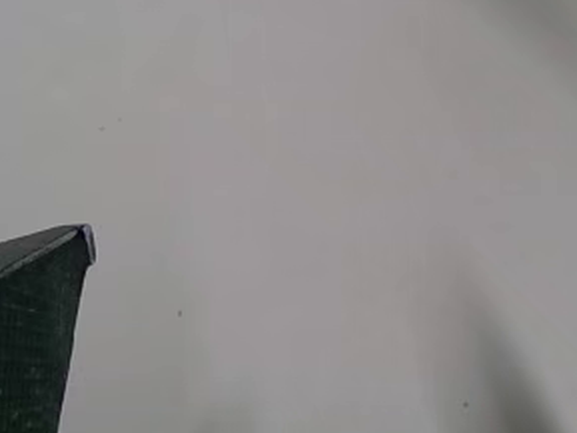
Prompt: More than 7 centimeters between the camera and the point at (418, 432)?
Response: yes

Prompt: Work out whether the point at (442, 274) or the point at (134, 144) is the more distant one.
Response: the point at (134, 144)

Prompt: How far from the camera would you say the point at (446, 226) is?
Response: 15.9 centimeters

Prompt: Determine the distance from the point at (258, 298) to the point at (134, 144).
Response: 5.3 centimeters

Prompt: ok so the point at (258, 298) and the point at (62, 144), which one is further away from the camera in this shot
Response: the point at (62, 144)

